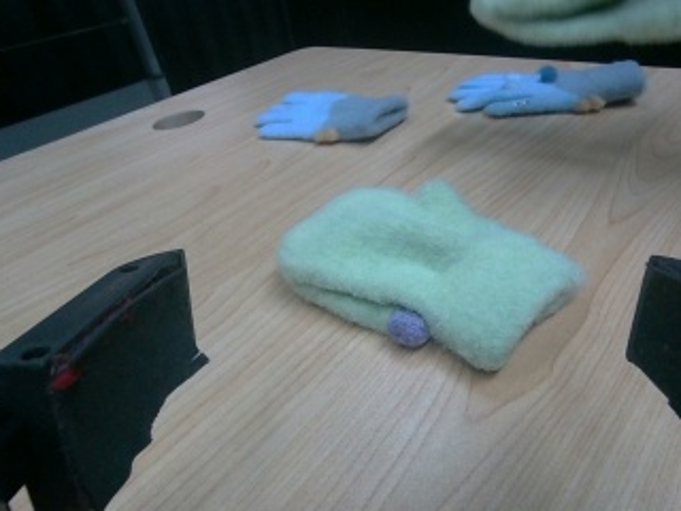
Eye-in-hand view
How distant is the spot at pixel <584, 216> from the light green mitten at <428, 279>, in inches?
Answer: 4.0 in
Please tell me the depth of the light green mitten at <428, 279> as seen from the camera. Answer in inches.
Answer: 6.8 in
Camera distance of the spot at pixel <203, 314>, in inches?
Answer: 8.2 in
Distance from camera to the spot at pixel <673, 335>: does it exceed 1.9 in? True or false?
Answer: True
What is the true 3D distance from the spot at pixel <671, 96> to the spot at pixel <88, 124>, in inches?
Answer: 66.3 in
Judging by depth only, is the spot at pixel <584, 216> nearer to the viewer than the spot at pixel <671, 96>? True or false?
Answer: True
